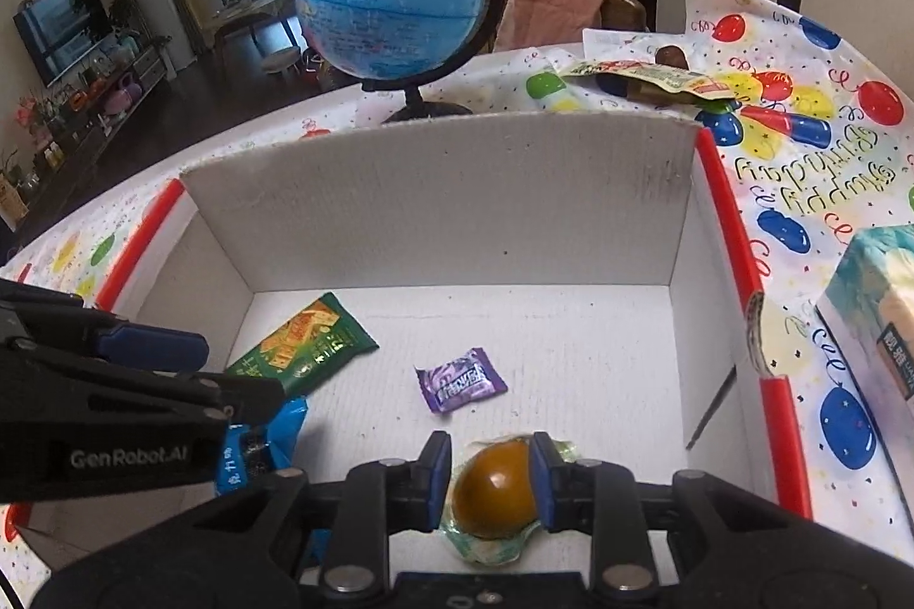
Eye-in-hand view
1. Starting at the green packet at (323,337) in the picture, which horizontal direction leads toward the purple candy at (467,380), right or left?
right
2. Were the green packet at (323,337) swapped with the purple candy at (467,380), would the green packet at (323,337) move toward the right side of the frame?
yes
